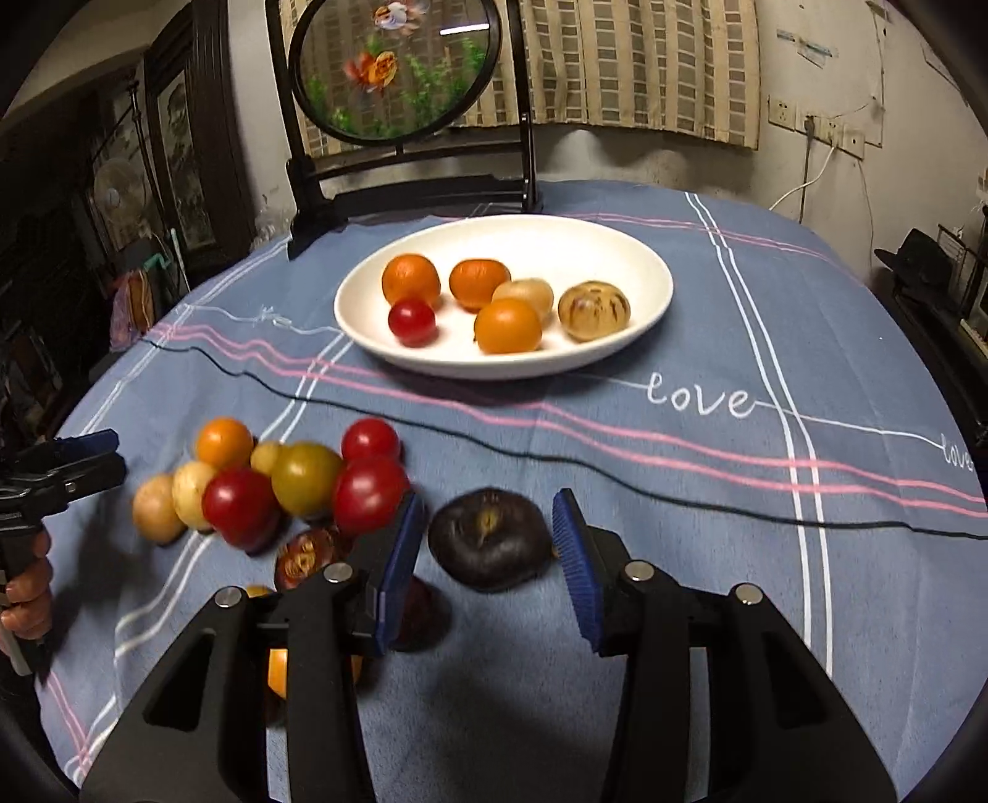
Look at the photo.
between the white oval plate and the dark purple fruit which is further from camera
The white oval plate.
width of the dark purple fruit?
4.5 centimetres.
